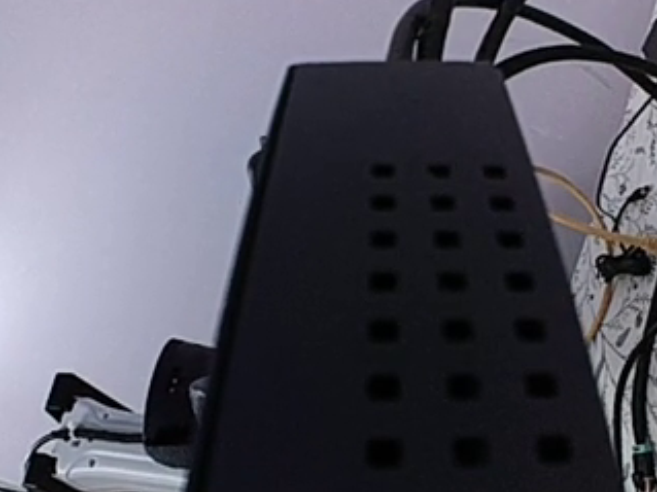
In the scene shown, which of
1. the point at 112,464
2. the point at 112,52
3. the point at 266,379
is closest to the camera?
the point at 266,379

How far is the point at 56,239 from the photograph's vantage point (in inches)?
29.36

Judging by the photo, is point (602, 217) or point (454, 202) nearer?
point (454, 202)

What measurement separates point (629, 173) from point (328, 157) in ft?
1.839

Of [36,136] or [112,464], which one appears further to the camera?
[36,136]

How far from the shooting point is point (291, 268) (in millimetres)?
62

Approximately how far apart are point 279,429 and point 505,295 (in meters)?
0.023

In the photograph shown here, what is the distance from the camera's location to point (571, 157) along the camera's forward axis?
2.239ft

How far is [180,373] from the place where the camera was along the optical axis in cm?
31.7

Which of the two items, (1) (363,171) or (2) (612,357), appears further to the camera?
(2) (612,357)

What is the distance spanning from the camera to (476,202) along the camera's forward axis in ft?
0.225

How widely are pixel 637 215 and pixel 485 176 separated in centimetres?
51.7

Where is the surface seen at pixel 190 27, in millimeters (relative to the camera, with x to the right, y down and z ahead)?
(-140, -219, 674)

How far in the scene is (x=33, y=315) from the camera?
773 millimetres

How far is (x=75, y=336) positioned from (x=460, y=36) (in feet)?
1.753

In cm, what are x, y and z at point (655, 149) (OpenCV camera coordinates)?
(26.5, -8.3, 52.7)

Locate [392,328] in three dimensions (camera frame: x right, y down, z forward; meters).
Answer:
(0.005, 0.007, 0.057)

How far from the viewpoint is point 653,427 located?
416 mm

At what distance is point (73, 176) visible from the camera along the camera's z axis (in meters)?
0.723

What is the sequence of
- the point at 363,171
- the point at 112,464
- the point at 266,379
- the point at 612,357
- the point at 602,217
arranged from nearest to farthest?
1. the point at 266,379
2. the point at 363,171
3. the point at 112,464
4. the point at 612,357
5. the point at 602,217

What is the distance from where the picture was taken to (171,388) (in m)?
0.314

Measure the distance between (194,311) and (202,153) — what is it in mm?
173

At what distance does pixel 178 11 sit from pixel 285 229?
0.665 metres
